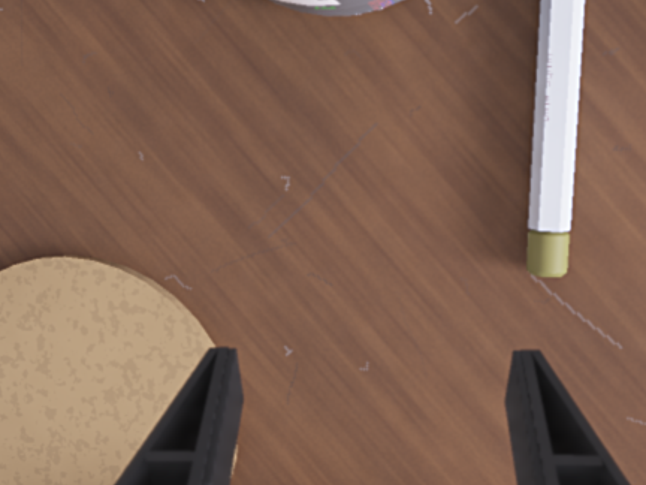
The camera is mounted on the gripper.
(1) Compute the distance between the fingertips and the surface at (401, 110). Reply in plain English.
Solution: Straight-line range from the fingertips to the surface at (401, 110): 81 millimeters.
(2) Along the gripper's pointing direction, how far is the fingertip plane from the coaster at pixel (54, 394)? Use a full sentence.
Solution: The along-axis distance from the fingertips to the coaster at pixel (54, 394) works out to 52 millimeters.
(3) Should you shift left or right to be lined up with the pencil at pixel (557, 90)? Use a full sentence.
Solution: With respect to the fingers, the pencil at pixel (557, 90) is located on the right.
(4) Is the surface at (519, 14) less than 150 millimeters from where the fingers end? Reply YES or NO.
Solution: YES.
